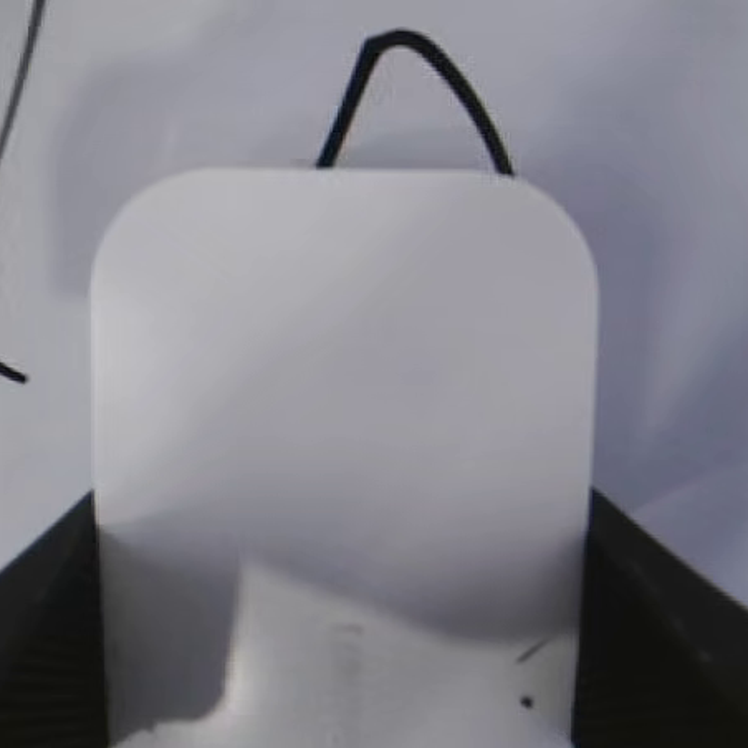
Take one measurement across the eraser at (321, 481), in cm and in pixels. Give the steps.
Real size ≈ 6.1 cm
Edges: (95, 481), (589, 481)
Size in pixels = 589 − 95 = 494 px
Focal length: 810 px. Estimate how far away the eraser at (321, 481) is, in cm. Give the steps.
Depth = focal length × real size ÷ size in pixels = 810 × 6.1 ÷ 494 = 10.0 cm
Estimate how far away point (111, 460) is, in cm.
10.0
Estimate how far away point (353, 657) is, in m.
0.101
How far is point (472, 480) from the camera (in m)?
0.099
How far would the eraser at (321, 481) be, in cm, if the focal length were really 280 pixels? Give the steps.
Depth = focal length × real size ÷ size in pixels = 280 × 6.1 ÷ 494 = 3.5 cm
